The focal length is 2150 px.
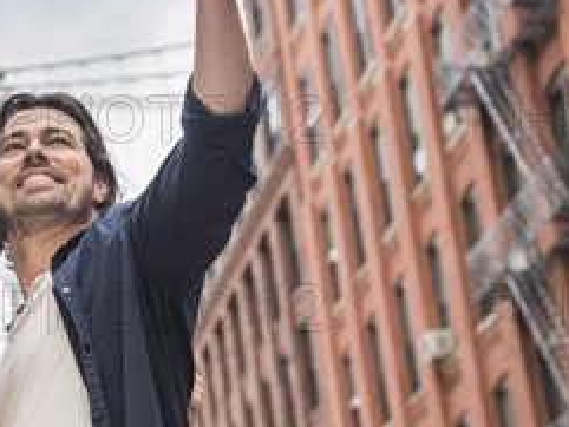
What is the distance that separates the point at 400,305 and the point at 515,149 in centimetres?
1190

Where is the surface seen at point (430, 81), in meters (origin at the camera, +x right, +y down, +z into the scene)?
(3.01, -2.72, 44.24)

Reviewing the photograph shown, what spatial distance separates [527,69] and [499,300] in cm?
447

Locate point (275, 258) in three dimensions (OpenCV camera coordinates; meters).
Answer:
(-0.27, 1.27, 60.91)

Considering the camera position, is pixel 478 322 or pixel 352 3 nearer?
pixel 478 322

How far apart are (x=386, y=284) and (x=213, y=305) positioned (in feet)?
74.9

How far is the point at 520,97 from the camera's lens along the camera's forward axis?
125 feet

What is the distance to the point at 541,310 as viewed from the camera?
3746cm

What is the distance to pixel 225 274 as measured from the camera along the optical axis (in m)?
69.3

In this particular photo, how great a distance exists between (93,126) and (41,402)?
75 centimetres

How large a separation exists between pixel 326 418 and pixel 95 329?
50.9m

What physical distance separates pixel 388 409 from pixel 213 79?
45.6 meters

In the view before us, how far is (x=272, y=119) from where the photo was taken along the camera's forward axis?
201 feet

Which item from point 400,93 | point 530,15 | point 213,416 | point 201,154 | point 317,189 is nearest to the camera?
point 201,154

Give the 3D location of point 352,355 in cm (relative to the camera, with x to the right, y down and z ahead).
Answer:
(163, 338, 5135)

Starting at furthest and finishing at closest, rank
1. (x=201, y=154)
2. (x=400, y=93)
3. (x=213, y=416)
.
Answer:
(x=213, y=416)
(x=400, y=93)
(x=201, y=154)

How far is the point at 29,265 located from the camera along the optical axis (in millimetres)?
4783

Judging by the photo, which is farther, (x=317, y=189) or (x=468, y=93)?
(x=317, y=189)

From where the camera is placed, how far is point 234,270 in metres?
67.3

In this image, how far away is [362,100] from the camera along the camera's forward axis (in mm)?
49619

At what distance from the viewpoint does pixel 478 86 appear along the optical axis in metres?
39.1

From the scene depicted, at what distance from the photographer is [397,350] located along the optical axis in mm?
47775

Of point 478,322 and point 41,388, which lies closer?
point 41,388
